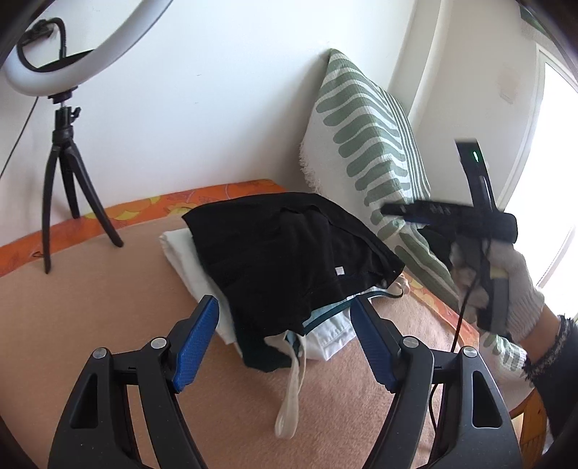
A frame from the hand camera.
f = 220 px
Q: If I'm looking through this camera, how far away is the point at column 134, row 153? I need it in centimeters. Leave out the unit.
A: 30
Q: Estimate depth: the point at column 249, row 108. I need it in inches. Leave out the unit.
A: 16
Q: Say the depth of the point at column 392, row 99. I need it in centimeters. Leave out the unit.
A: 72
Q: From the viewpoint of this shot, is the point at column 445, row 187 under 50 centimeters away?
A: no
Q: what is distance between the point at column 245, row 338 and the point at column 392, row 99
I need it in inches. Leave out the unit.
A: 39
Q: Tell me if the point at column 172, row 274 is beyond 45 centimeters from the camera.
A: no
